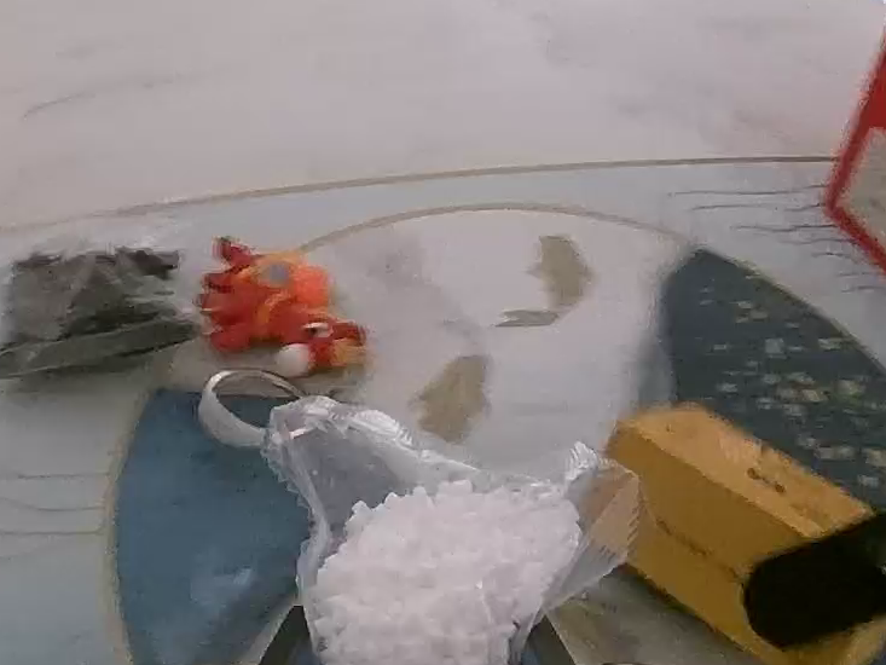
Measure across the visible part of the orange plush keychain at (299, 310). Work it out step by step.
Real size ≈ 4.4 cm
Opposite edges: (201, 287), (354, 323)
Size in pixels = sqrt((354 - 201)^2 + (323 - 287)^2) = 157 px
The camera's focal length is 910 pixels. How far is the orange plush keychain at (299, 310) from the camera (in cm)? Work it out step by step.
Depth = focal length * real size / size in pixels = 910 * 4.4 / 157 = 25.5 cm
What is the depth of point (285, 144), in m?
0.317
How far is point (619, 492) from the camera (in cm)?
16.0
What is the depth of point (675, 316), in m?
0.275
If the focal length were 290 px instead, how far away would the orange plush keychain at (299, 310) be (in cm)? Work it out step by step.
Depth = focal length * real size / size in pixels = 290 * 4.4 / 157 = 8.1 cm
